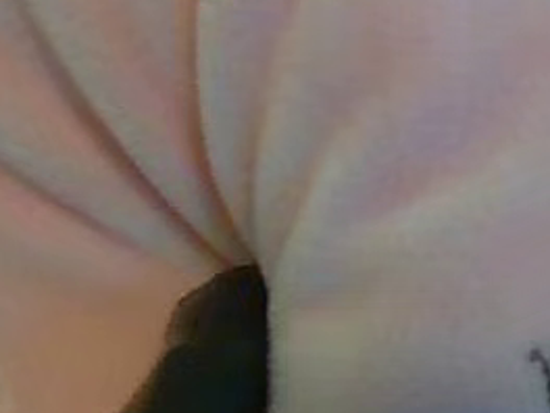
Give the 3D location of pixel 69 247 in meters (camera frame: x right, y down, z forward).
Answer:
(-0.022, 0.005, 0.095)

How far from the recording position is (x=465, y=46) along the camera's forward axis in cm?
6.6

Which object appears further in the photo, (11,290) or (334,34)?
(11,290)

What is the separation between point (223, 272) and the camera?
0.296 ft

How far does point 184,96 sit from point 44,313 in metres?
0.031

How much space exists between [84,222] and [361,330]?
4.1cm

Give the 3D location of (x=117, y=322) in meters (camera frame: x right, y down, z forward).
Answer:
(-0.017, 0.013, 0.095)

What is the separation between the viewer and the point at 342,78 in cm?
6.9

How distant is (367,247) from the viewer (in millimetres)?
66

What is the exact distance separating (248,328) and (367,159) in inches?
0.78

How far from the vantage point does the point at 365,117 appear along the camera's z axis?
0.222 ft

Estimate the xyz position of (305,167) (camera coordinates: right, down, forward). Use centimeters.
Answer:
(0.3, -0.3, 7.2)

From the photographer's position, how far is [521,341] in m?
0.060

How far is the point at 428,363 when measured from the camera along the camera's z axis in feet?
0.200

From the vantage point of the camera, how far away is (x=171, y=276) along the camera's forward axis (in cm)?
9.4

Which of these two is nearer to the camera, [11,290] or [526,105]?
[526,105]

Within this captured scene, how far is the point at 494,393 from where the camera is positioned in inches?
2.33

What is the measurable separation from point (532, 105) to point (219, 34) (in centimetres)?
2.8

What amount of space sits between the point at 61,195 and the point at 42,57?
0.015m

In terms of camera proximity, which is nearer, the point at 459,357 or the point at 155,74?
the point at 459,357
